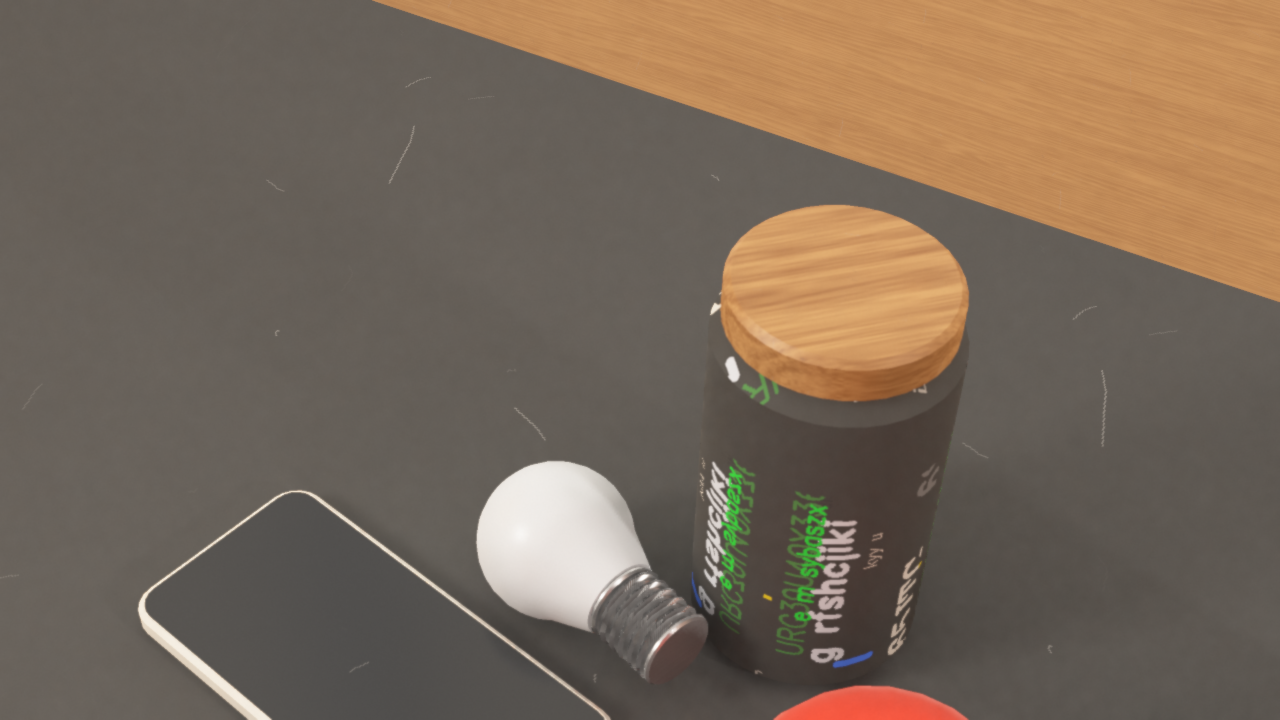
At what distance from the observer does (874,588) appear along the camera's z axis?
1.731ft

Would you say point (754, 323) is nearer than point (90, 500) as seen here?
Yes

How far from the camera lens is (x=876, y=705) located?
1.542 ft

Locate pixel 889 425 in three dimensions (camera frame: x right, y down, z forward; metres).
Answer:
(0.065, 0.017, 0.478)

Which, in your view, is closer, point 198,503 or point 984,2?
point 198,503

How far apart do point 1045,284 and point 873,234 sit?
0.709ft

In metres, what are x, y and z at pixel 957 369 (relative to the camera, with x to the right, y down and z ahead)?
(0.085, 0.003, 0.490)

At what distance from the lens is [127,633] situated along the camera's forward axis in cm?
57.0

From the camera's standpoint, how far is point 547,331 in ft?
2.20

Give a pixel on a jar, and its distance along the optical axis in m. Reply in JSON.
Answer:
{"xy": [825, 439], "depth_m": 0.480}

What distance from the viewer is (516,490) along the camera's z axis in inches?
21.85

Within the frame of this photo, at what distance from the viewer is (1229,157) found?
2.10 metres

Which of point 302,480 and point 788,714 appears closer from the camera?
point 788,714

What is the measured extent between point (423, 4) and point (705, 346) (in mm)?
1694

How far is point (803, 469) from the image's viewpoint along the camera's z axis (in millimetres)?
490

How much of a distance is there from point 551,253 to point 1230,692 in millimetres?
293

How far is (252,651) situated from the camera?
1.824 feet

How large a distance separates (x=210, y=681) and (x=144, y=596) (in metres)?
0.04
